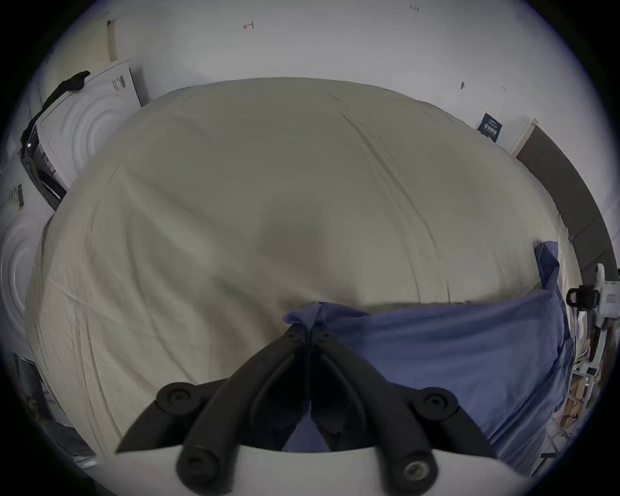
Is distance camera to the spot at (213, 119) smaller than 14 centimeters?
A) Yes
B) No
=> B) No
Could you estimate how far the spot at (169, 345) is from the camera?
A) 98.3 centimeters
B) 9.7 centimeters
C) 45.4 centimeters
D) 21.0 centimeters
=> B) 9.7 centimeters
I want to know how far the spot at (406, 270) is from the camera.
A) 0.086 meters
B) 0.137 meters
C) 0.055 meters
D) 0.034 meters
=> B) 0.137 meters
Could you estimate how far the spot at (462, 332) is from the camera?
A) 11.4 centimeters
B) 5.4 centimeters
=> A) 11.4 centimeters
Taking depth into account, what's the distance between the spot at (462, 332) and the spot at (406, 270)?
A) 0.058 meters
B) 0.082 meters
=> B) 0.082 meters
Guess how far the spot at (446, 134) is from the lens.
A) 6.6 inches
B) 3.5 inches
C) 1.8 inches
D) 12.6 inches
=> D) 12.6 inches
